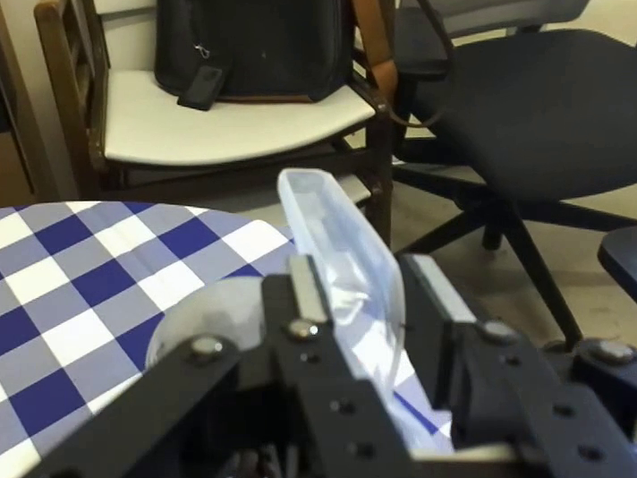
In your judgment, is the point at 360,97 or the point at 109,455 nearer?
the point at 109,455

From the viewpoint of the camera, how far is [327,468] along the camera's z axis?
8.9 centimetres

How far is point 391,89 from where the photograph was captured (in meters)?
1.176

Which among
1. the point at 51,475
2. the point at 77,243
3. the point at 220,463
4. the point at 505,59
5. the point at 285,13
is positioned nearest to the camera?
the point at 51,475

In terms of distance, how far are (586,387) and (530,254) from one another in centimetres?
150.3

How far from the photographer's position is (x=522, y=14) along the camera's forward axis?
4.818 ft

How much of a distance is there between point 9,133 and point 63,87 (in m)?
0.167

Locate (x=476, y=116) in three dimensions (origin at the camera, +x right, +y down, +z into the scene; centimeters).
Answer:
(29.5, -23.3, 128.9)

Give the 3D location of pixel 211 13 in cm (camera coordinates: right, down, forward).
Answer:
(-19.2, -40.5, 115.6)

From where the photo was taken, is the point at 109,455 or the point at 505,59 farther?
the point at 505,59

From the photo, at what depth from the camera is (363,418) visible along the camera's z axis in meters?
0.099

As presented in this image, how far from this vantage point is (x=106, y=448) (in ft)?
0.308

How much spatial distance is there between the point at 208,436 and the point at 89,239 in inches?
20.69

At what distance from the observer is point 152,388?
10.7 centimetres

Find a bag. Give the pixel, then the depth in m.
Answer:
(255, 12), 1.133 m

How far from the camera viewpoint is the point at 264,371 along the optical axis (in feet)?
0.407

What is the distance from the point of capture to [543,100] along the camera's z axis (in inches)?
52.32

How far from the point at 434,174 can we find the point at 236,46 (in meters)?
0.730
